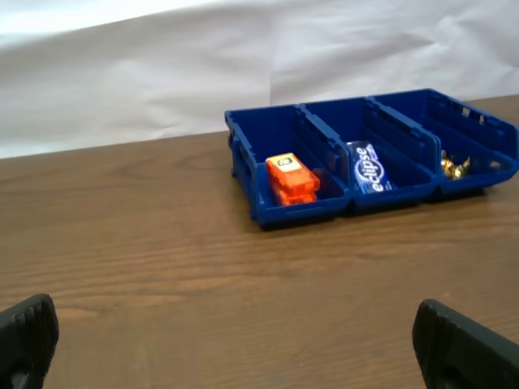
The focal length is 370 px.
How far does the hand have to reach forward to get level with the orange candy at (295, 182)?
28.8 cm
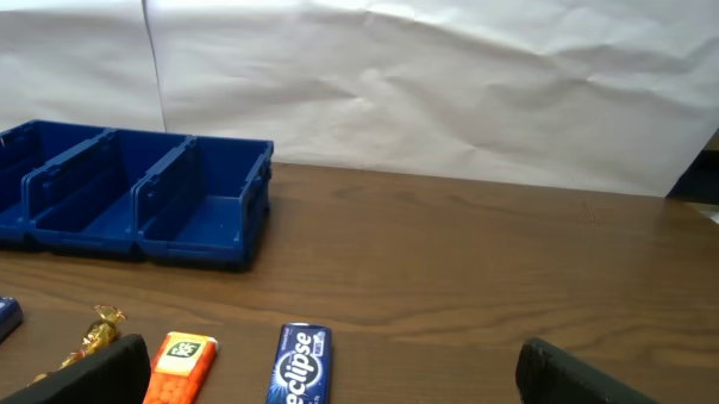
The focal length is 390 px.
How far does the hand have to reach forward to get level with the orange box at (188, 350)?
12.5 cm
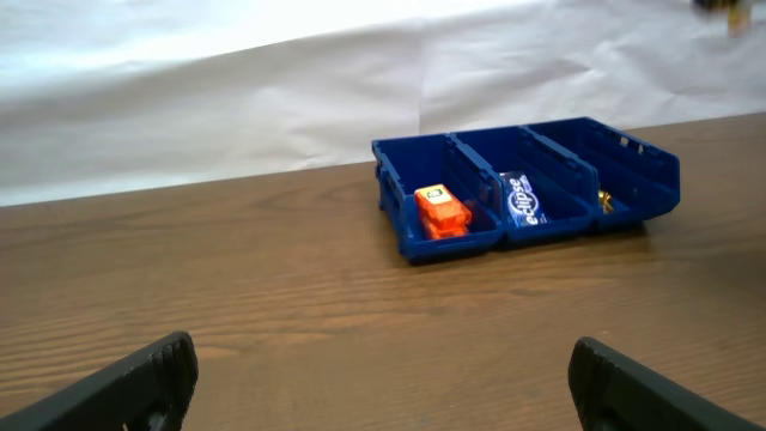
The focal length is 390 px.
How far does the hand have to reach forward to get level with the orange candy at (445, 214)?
28.8 cm
